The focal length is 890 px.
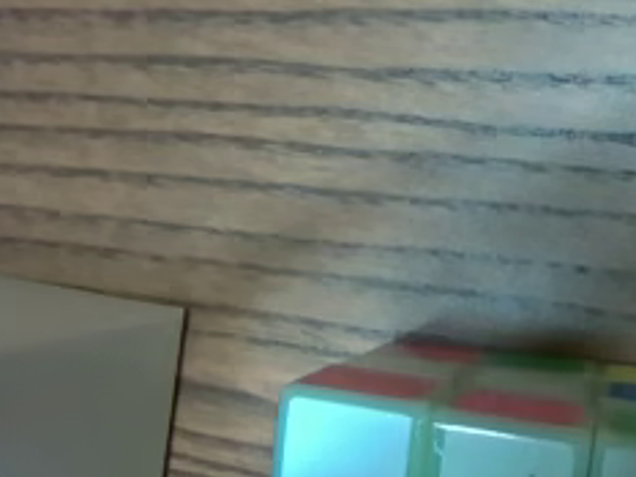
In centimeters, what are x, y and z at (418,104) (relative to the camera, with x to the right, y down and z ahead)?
(1.8, -2.4, 15.7)

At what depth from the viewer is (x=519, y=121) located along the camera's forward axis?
0.15 metres

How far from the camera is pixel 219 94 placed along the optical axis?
0.17m

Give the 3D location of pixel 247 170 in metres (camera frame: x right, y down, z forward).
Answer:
(-0.012, -0.012, 0.168)

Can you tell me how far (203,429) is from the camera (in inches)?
6.74

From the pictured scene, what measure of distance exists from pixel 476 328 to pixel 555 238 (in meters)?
0.02

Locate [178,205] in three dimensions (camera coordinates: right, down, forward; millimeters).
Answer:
(-25, -6, 172)

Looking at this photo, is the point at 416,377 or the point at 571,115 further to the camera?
the point at 571,115

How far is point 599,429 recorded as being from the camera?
0.10m

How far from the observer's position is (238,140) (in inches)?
6.64

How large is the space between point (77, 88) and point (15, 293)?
0.131 feet

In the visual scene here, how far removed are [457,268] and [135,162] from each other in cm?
6.4

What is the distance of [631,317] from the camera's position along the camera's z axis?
0.14 m

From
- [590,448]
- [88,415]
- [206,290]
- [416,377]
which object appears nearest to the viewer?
[590,448]

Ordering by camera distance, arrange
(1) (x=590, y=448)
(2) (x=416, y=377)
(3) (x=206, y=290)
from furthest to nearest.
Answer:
(3) (x=206, y=290), (2) (x=416, y=377), (1) (x=590, y=448)

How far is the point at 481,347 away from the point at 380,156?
38 millimetres

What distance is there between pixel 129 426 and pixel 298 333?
1.29 inches

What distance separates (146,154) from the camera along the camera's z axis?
17.5cm

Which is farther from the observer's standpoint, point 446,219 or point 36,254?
point 36,254

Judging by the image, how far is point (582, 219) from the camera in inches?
5.82

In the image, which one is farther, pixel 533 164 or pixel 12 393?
pixel 533 164

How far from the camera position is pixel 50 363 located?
0.14 m

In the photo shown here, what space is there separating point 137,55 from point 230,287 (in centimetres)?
4.6
